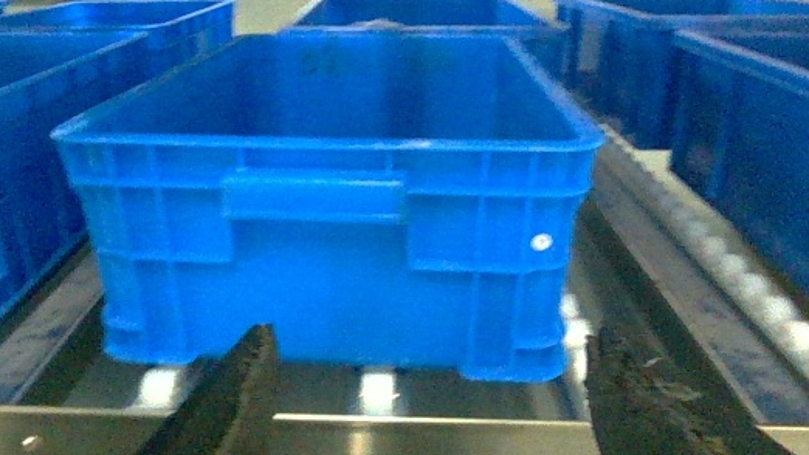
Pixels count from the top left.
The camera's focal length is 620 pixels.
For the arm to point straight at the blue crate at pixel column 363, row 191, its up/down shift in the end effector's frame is 89 mm down.
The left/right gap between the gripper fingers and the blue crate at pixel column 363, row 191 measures 13 mm to the left.
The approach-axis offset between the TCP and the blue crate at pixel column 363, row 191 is 217 mm.
